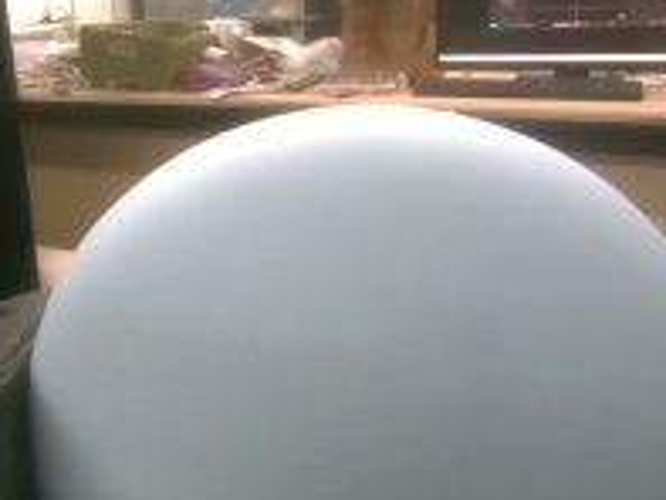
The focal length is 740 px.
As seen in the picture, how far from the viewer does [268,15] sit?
2093 millimetres

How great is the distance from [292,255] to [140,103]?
1.11 meters

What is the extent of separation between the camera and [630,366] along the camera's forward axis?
0.237 ft

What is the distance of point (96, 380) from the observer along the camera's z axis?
72 mm

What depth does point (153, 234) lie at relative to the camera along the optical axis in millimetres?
74

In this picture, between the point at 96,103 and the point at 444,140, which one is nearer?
the point at 444,140

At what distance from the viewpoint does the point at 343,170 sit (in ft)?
0.24

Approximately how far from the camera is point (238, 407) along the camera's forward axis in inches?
2.69

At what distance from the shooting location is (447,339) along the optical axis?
0.226ft

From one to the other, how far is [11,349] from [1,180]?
1.26m

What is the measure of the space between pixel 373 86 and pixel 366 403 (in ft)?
5.11

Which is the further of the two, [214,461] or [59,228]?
[59,228]

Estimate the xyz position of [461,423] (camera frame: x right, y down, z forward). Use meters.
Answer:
(0.012, 0.016, 0.068)

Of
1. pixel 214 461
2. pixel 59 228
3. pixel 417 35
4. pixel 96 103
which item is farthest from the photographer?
pixel 59 228

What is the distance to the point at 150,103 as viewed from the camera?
1120 mm

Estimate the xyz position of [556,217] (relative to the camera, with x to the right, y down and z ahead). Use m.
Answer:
(0.022, -0.003, 0.074)

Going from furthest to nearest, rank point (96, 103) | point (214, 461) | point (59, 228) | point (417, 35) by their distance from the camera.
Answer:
point (59, 228)
point (417, 35)
point (96, 103)
point (214, 461)

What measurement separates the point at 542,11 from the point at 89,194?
1.18 metres

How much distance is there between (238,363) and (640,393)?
0.04m

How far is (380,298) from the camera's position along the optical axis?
6.9cm

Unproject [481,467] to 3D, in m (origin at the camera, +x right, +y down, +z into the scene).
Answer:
(0.014, 0.020, 0.069)

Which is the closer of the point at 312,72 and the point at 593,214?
the point at 593,214
